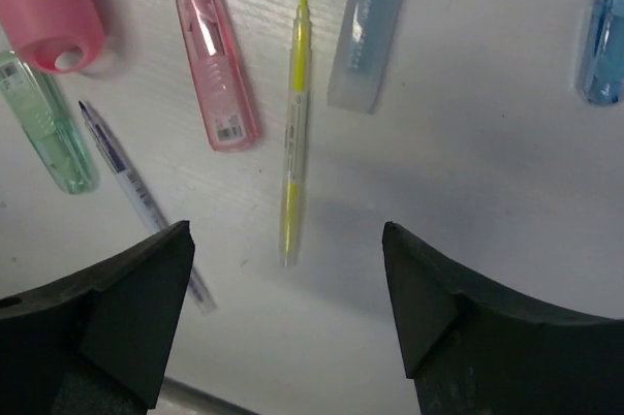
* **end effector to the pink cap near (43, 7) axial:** 0.09 meters.
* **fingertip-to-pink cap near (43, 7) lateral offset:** 0.11 meters left.
